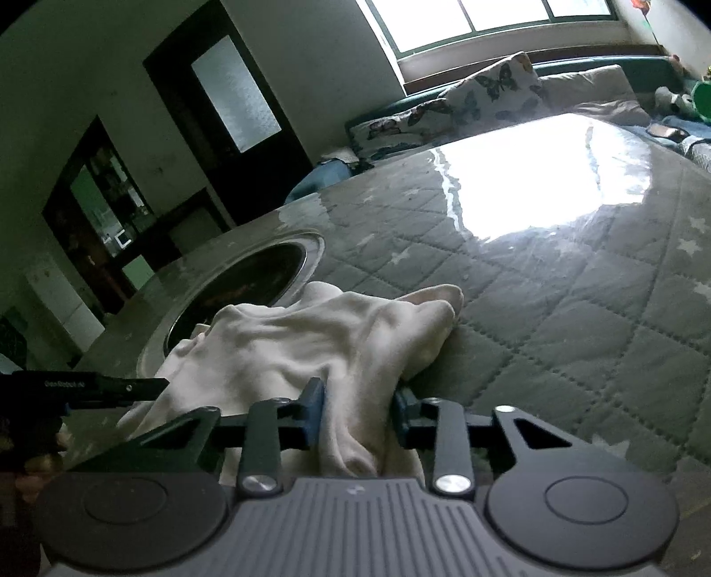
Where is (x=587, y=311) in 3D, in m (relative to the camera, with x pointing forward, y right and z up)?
(0.151, 0.129, -0.002)

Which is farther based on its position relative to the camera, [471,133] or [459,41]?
[459,41]

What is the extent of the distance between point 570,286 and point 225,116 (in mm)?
2844

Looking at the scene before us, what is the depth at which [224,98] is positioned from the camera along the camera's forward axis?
2125 millimetres

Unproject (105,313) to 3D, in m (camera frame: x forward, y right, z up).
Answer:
(3.714, -3.610, -0.088)

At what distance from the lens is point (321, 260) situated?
1.168ft

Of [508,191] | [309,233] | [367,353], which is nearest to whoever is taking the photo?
[367,353]

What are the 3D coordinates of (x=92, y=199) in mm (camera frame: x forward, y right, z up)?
(3181, -3559, 1455)

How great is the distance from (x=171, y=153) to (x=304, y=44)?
1.40m

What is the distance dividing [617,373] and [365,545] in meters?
0.14

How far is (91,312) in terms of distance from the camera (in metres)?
3.18

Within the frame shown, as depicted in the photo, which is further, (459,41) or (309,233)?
(459,41)

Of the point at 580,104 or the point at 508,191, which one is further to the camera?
the point at 580,104

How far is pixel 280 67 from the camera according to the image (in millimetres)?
1626

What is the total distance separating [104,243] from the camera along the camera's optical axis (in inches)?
137.49

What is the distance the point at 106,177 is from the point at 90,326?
1.85 m

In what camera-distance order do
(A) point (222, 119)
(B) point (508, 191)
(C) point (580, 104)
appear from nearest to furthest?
(B) point (508, 191) < (C) point (580, 104) < (A) point (222, 119)

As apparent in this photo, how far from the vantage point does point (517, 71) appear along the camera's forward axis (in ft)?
4.00

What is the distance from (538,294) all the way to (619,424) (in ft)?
0.33

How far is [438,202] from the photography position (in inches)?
13.55

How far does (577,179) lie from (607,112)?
4.895 ft

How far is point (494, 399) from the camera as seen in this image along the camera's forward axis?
0.466ft

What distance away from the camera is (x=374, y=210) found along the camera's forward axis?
407 millimetres
